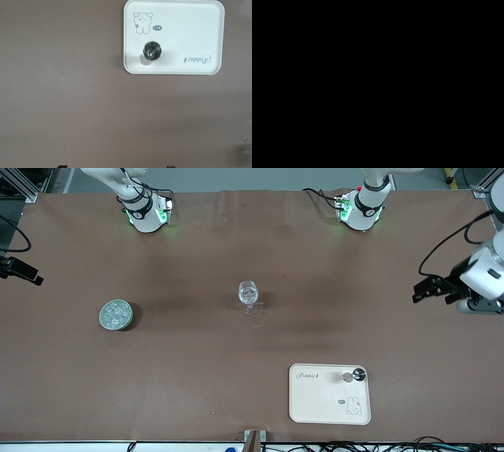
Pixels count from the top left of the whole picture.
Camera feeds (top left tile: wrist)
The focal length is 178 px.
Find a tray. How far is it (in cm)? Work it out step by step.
Position in the image: (194, 31)
Edges: (124, 36), (222, 37)
Size in pixels = sqrt((222 - 124)**2 + (37 - 36)**2) = 98 px
Real size ~ 31.1 cm
Distance from the camera = focal length * real size / size in pixels = 178 * 31.1 / 98 = 56.5 cm
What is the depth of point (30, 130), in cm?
57.0
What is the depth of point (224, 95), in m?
0.580
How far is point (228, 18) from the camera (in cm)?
55.1
